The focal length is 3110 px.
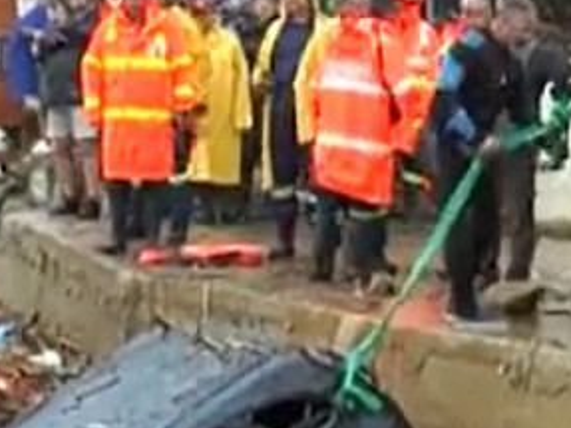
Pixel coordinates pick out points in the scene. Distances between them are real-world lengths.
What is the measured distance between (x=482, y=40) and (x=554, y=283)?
7.81 ft

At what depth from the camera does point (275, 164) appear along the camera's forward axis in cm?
1801

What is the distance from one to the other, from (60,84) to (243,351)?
9629mm

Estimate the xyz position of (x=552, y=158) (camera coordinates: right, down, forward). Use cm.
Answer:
(135, -28, 1574)

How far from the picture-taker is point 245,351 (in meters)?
12.0

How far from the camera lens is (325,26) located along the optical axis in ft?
56.0

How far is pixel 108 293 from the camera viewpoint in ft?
59.2

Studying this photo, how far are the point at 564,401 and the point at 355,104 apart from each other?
342 centimetres

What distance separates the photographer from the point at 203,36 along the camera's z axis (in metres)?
18.5

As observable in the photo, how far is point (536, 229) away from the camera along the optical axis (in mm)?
19038

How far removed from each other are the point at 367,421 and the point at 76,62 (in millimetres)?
9724

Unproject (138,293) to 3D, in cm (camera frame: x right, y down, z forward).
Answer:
(-83, 45, 1755)

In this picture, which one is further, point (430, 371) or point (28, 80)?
point (28, 80)

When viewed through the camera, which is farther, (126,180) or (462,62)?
(126,180)

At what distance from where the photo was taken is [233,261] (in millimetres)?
18060

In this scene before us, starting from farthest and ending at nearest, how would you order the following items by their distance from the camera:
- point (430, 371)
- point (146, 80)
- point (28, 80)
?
point (28, 80), point (146, 80), point (430, 371)

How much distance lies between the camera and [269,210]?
66.0 feet

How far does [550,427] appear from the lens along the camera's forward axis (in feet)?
44.3

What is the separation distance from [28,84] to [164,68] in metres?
5.89

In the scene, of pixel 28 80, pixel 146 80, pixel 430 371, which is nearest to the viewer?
pixel 430 371

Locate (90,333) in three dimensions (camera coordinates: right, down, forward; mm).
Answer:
(-1153, 705, 18425)

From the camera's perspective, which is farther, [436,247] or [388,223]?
[388,223]

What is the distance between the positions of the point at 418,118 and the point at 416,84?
18 cm
